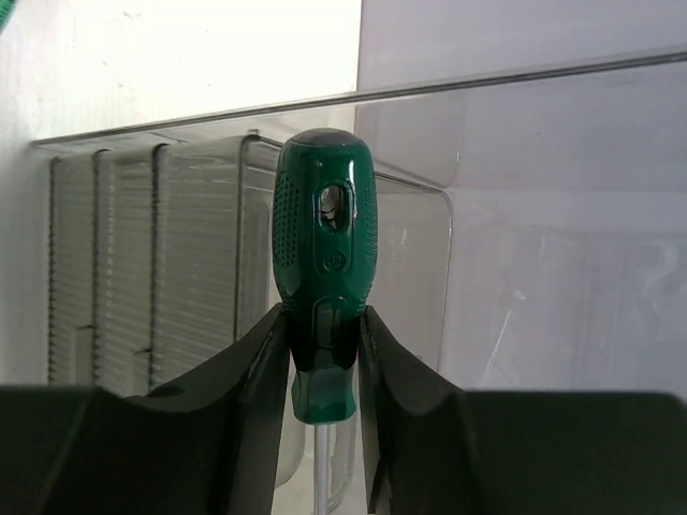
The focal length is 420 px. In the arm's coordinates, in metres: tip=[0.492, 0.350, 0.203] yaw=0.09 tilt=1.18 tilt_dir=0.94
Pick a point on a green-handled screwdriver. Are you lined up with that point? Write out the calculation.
Green-handled screwdriver: at (325, 192)
Where the gripper would land if it went straight down: (73, 269)
Offset right in the picture ≈ -0.028 m, after correcting for the viewing angle (in raw pixels, the point is right of the landing spot)
Offset up in the picture ≈ 0.040 m
Picture right, in the arm's axes = (cos(yaw), sin(yaw)) = (cos(0.09), sin(0.09)) = (0.996, 0.090)
Picture up, in the arm's axes = (-sin(yaw), cos(yaw)) = (-0.090, 0.996)
Move = offset right * picture right + offset up * picture up = -0.028 * (0.996, 0.090) + 0.040 * (-0.090, 0.996) = (-0.031, 0.037) m
New position = tip + move = (0.492, 0.350) + (-0.031, 0.037) = (0.461, 0.387) m
Distance to move = sqrt((-0.031)^2 + 0.037^2) = 0.048 m
Lined up (within 0.02 m)? 0.048 >= 0.02, so no
